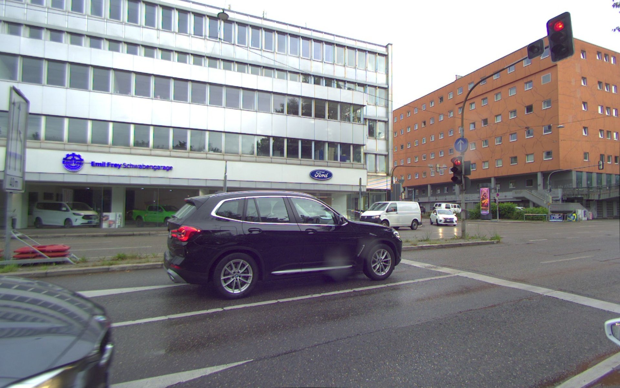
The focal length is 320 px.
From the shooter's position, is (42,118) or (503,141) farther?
(503,141)

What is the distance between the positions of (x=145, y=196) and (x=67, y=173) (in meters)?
15.2

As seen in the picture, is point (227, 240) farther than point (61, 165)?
No

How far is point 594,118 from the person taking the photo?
53061 millimetres

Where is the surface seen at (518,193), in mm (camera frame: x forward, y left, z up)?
(51556, -33404, 506)

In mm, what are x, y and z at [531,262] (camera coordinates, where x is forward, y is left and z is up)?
(7882, -5435, -1573)

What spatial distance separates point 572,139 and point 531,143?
5.48m

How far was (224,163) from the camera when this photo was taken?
21176mm

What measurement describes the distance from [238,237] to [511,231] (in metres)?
16.7

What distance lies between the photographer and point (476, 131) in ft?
205

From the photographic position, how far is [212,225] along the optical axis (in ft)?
15.9

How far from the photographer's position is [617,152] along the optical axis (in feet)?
182

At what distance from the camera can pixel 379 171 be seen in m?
34.1

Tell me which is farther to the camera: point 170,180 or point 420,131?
point 420,131

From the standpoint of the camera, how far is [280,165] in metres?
25.9

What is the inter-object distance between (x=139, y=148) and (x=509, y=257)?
22538 millimetres

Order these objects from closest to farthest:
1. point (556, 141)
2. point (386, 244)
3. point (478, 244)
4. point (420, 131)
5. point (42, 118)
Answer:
point (386, 244), point (478, 244), point (42, 118), point (556, 141), point (420, 131)

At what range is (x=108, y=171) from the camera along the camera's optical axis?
21415 millimetres

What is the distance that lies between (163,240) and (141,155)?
20.4 metres

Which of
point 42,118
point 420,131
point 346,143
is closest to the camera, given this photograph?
point 42,118

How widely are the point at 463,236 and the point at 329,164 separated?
15900 millimetres

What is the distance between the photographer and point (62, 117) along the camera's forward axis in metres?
20.7

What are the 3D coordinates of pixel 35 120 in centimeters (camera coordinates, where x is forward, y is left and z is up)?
(2191, 1908, 499)
